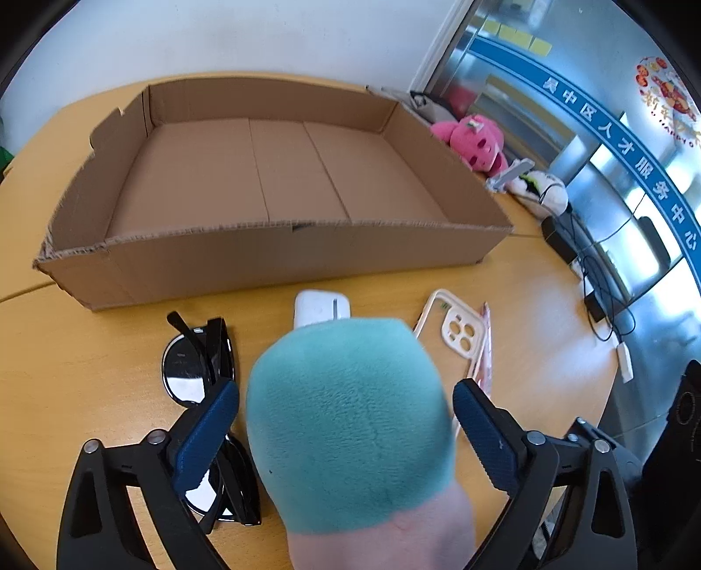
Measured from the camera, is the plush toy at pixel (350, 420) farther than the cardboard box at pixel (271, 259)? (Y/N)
N.
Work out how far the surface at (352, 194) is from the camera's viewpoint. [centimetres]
About 31.7 centimetres.
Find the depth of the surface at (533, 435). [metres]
About 0.066 metres.
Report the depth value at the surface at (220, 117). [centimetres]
About 32.5 centimetres.
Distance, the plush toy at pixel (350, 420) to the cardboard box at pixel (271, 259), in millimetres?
About 115 millimetres.
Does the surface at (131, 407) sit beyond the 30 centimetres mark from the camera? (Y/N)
N.
